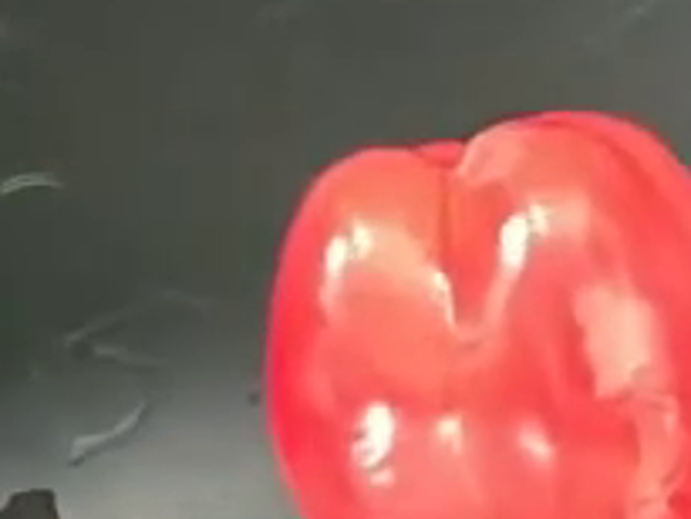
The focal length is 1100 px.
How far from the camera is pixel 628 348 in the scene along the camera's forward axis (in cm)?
14.8

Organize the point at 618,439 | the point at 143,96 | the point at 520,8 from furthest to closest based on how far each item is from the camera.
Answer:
the point at 143,96 > the point at 520,8 > the point at 618,439

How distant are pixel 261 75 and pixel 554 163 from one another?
8.5 centimetres

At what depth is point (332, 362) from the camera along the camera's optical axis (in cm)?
15.9

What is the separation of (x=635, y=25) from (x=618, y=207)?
0.218 feet

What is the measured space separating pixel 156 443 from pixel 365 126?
8.1 cm

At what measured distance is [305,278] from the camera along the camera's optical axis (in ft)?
0.539

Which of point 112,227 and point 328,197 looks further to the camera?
point 112,227

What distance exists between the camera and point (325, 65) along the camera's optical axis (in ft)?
0.725

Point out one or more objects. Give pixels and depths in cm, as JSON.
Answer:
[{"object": "red pepper", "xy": [520, 369], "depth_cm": 14.9}]

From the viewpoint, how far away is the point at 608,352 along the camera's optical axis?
0.485ft

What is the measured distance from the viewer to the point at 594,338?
0.486 feet

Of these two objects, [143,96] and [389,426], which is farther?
[143,96]

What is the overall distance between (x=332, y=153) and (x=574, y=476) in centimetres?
9.7

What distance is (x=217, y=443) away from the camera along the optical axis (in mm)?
232

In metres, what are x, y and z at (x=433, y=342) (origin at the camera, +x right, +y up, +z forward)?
(0.012, -0.012, 0.153)

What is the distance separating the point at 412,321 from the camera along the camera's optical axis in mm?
155

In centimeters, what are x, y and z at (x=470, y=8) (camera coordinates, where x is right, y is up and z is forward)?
(2.4, 4.8, 21.3)
